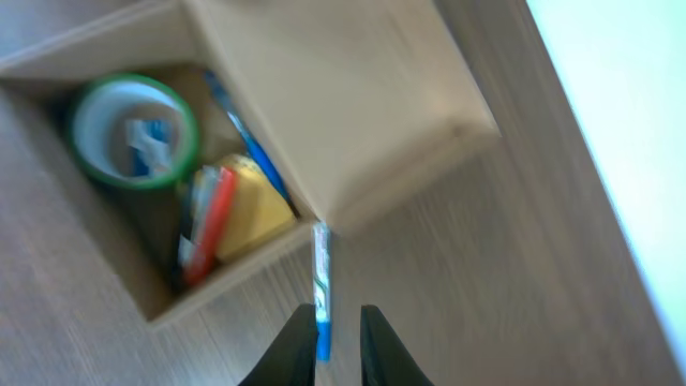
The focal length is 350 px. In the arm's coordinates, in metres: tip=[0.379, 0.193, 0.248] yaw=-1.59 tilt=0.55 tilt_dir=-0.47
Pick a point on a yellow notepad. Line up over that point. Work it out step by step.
Yellow notepad: pixel (261, 218)
Spot straight below the gripper: (283, 254)
Error right in the image ≈ -0.013 m
Error up in the image ≈ 0.026 m
Image right, in the arm's axes = (cos(yaw), sin(yaw)) = (cos(-1.59), sin(-1.59)) = (-0.019, -1.000)
Image up, in the arm's axes = (-sin(yaw), cos(yaw)) = (1.000, -0.019)
Move = error right × image right + error up × image up = -0.013 × (-0.019, -1.000) + 0.026 × (1.000, -0.019) = (0.026, 0.013) m
Target = tip + move = (0.379, 0.193) + (0.026, 0.013) = (0.405, 0.206) m
Length of the move = √(0.026² + 0.013²) = 0.029 m
Lined up already (within 0.02 m)? 0.029 ≥ 0.02, so no
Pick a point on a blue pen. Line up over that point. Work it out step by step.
Blue pen: pixel (255, 151)
Spot straight below the gripper: (283, 254)
Error right in the image ≈ -0.020 m
Error up in the image ≈ 0.086 m
Image right, in the arm's axes = (cos(yaw), sin(yaw)) = (cos(-1.59), sin(-1.59)) = (-0.019, -1.000)
Image up, in the arm's axes = (-sin(yaw), cos(yaw)) = (1.000, -0.019)
Move = error right × image right + error up × image up = -0.020 × (-0.019, -1.000) + 0.086 × (1.000, -0.019) = (0.086, 0.018) m
Target = tip + move = (0.379, 0.193) + (0.086, 0.018) = (0.465, 0.211) m
Length of the move = √(0.086² + 0.018²) = 0.088 m
Lined up already (within 0.02 m)? 0.088 ≥ 0.02, so no
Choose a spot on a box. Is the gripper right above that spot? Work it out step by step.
Box: pixel (344, 74)
Spot straight below the gripper: (283, 254)
Error right in the image ≈ 0.043 m
Error up in the image ≈ 0.135 m
Image right, in the arm's axes = (cos(yaw), sin(yaw)) = (cos(-1.59), sin(-1.59)) = (-0.019, -1.000)
Image up, in the arm's axes = (-sin(yaw), cos(yaw)) = (1.000, -0.019)
Move = error right × image right + error up × image up = 0.043 × (-0.019, -1.000) + 0.135 × (1.000, -0.019) = (0.134, -0.046) m
Target = tip + move = (0.379, 0.193) + (0.134, -0.046) = (0.513, 0.147) m
Length of the move = √(0.134² + (-0.046)²) = 0.142 m
Lined up (within 0.02 m)? 0.142 ≥ 0.02, so no
